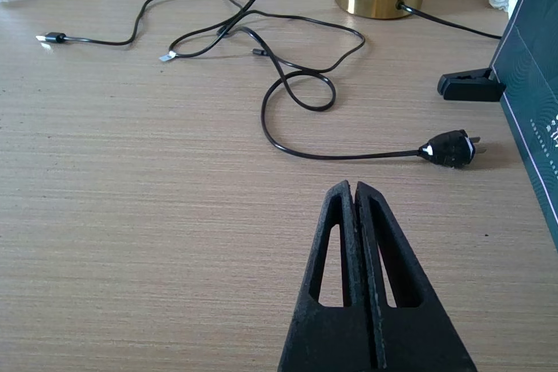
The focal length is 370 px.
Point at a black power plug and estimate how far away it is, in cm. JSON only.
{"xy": [448, 150], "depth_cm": 34.1}
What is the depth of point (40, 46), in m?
0.436
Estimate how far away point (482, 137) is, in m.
0.379
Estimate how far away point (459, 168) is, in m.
0.352
